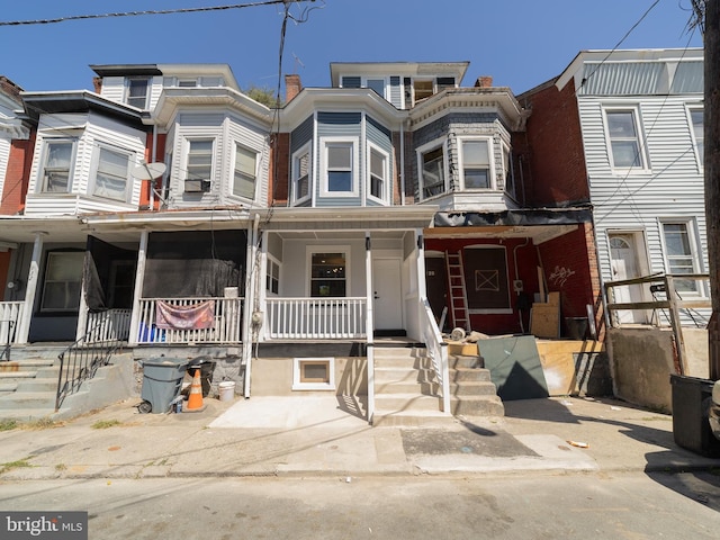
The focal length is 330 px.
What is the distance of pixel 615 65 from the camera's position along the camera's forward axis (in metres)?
9.38

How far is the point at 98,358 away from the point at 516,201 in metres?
11.9

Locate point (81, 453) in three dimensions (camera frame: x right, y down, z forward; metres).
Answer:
(-3.74, 2.47, 4.38)

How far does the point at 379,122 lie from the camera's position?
10773 mm

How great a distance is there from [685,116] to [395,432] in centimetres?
1186

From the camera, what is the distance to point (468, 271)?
10242 millimetres

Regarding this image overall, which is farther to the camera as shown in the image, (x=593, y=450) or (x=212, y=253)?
(x=212, y=253)

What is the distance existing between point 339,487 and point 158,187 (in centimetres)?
1046

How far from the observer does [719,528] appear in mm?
2826

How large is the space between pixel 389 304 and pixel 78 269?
9.25 meters

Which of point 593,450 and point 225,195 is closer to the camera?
point 593,450

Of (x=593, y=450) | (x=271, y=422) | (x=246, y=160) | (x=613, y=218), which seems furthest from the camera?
(x=246, y=160)

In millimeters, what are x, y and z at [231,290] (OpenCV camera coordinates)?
(-3003, 485, 7598)

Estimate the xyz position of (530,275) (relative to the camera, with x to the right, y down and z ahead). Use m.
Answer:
(5.31, 0.16, 10.16)

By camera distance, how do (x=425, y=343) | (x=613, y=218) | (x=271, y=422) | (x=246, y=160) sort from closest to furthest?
(x=271, y=422) < (x=425, y=343) < (x=613, y=218) < (x=246, y=160)

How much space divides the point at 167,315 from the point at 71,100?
778 cm

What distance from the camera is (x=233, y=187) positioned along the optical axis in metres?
10.0

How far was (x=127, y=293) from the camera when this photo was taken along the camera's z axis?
9.55m

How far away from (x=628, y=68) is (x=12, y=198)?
18.7m

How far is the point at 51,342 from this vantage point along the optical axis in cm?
829

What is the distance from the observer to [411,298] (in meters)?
8.23

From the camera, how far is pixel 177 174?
9836mm

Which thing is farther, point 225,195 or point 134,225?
point 225,195
